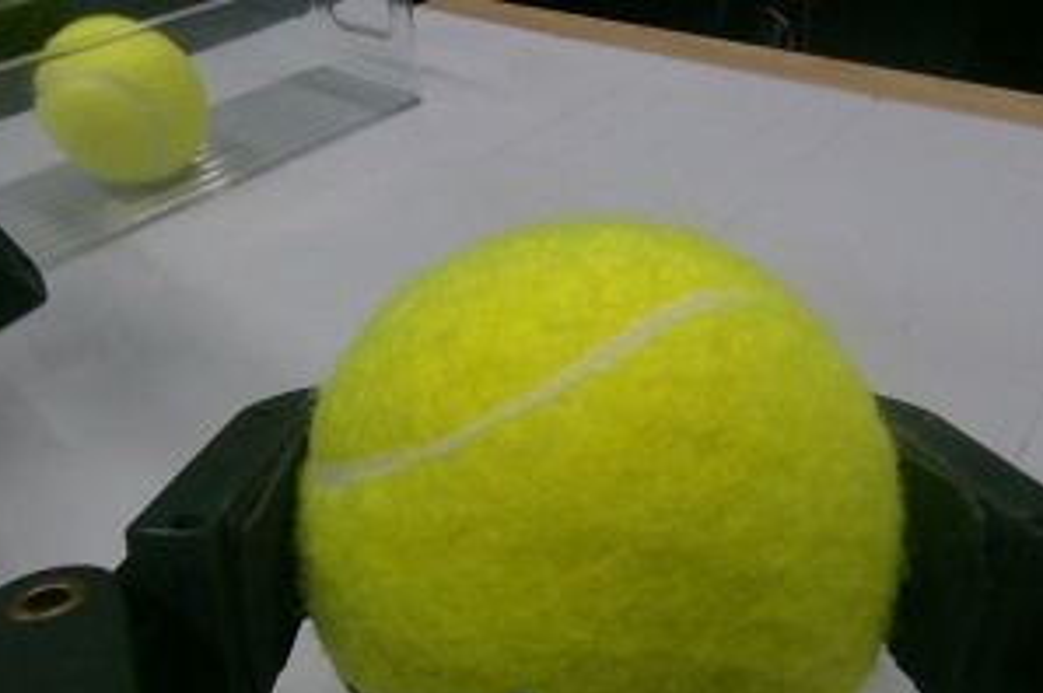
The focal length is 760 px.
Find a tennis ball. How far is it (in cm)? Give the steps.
Pixel: (117, 89)
Endpoints: (43, 63), (202, 143)
Apparent size = sqrt((202 - 43)^2 + (143 - 63)^2) = 178 px
True size: about 6.5 cm
Distance = focal length * true size / apparent size = 760 * 6.5 / 178 = 27.8 cm
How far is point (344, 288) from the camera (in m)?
0.274
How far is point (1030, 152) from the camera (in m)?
0.322
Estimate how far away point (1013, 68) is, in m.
1.349
